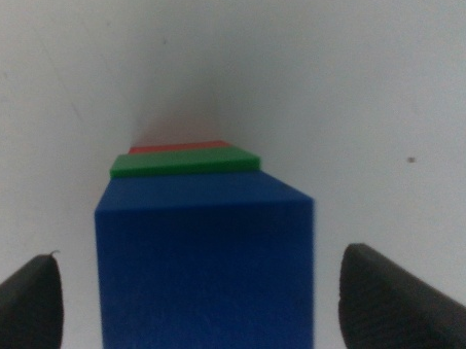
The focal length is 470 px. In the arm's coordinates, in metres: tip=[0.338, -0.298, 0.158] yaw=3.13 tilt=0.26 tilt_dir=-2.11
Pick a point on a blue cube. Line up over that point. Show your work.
Blue cube: pixel (204, 235)
Going straight down, the gripper lands at: (191, 258)
Offset right in the image ≈ 0.004 m
Offset up in the image ≈ 0.007 m
Image right, in the arm's axes = (cos(yaw), sin(yaw)) = (cos(3.13), sin(3.13)) = (-1.000, 0.012)
Image up, in the arm's axes = (-sin(yaw), cos(yaw)) = (-0.012, -1.000)
Move = offset right × image right + offset up × image up = 0.004 × (-1.000, 0.012) + 0.007 × (-0.012, -1.000) = (-0.004, -0.007) m
Goal = tip + move = (0.338, -0.298) + (-0.004, -0.007) = (0.334, -0.305) m
Length of the move = √((-0.004)² + (-0.007)²) = 0.008 m
Lined up already (within 0.02 m)? 0.008 < 0.02, so yes
